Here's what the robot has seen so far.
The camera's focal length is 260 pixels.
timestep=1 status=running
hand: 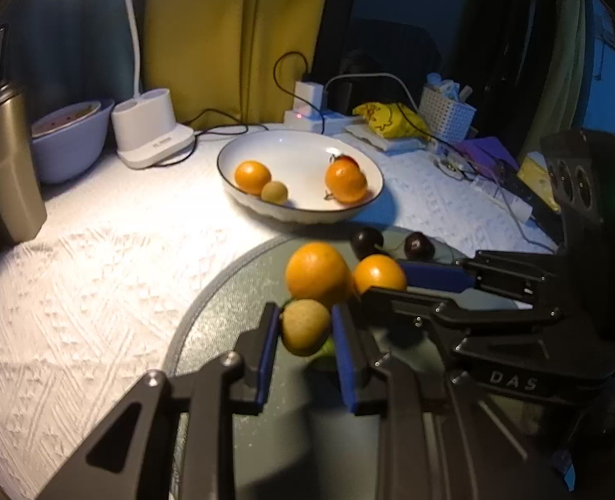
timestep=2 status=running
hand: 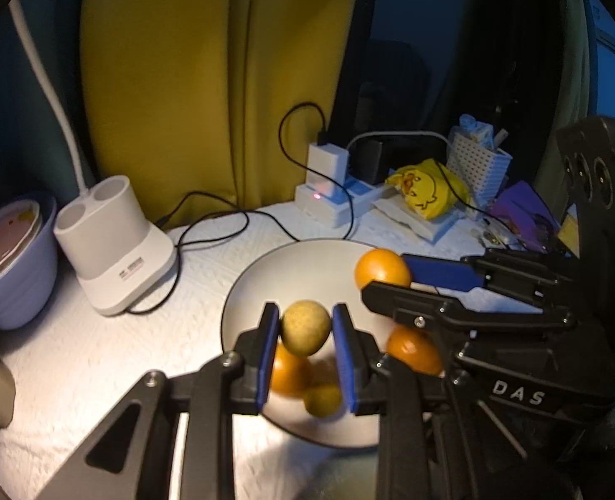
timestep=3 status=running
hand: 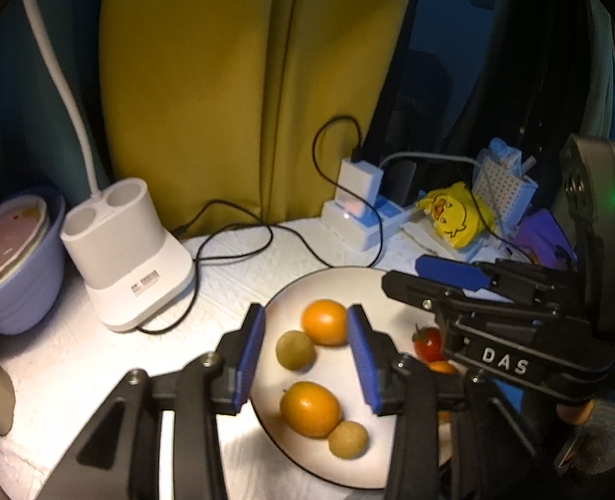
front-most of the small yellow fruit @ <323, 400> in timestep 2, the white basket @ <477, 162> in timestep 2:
The small yellow fruit
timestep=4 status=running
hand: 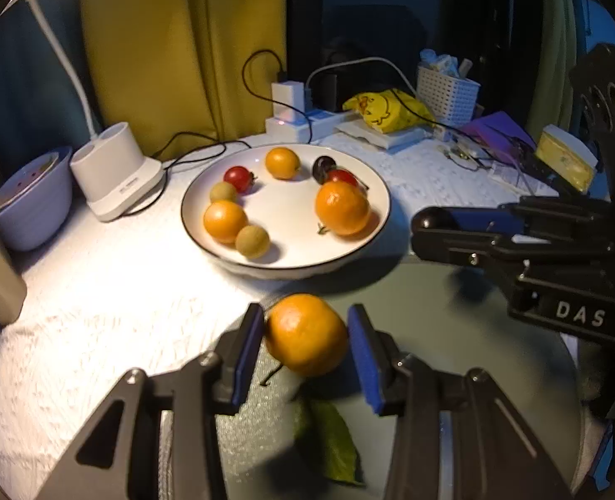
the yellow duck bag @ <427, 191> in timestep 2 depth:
299 millimeters
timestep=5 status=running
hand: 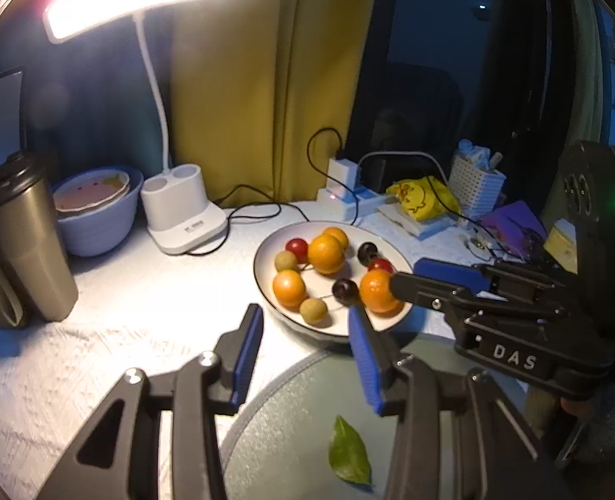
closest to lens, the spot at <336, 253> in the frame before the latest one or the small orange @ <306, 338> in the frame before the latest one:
The small orange @ <306, 338> in the frame before the latest one
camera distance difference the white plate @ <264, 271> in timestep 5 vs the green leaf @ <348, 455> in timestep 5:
128 millimeters
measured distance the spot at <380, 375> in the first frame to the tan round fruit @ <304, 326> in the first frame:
45 millimeters
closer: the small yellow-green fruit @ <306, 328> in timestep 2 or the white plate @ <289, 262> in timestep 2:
The small yellow-green fruit
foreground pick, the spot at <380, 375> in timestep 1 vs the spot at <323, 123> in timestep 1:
The spot at <380, 375> in timestep 1
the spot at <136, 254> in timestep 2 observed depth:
205 millimeters
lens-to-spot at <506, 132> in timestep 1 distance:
771 millimeters
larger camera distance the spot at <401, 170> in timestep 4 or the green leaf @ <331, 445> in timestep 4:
The spot at <401, 170> in timestep 4
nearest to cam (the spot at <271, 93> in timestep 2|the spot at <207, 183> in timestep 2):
The spot at <271, 93> in timestep 2
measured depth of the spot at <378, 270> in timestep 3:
223 millimeters
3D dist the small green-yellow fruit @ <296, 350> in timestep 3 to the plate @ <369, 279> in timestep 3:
97 millimeters
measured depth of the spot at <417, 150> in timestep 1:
427 millimeters
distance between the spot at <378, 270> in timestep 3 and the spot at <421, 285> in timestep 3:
88 millimeters
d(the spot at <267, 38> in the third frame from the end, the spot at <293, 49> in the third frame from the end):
35 millimeters
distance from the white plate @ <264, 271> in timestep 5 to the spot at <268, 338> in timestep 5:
73 millimeters
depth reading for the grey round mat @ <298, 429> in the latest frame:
156 millimeters
